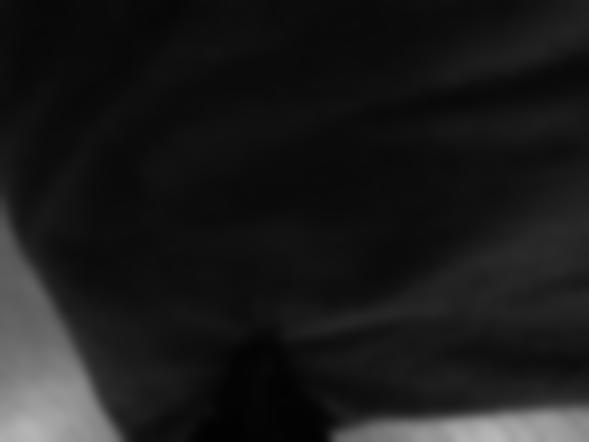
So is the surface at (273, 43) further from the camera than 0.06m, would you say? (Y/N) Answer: Y
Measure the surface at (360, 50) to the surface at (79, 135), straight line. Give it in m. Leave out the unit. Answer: 0.068
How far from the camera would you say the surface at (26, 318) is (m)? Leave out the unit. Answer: 0.110
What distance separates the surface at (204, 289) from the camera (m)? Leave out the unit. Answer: 0.099
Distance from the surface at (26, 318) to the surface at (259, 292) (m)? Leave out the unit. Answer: 0.071
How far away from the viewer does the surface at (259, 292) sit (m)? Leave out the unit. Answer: 0.098
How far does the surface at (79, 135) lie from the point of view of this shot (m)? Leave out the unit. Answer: 0.093
